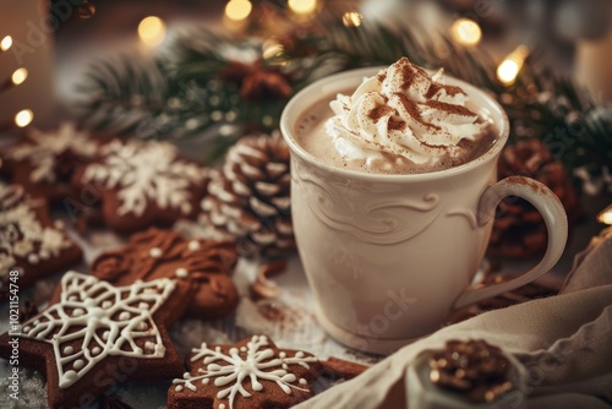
* **depth of the hot chocolate drink at (395,124) (cm):** 47.0
* **depth of the gingerbread cookie at (176,265) (cm):** 53.7
* **depth of the white ceramic mug at (400,232) (cm):** 46.8
* **depth of the pine cone at (252,196) (cm):** 56.4
* **depth of point (466,64) (cm):** 58.4
* **depth of point (260,228) (cm):** 56.4
* **point (162,317) depth value (cm):** 50.4
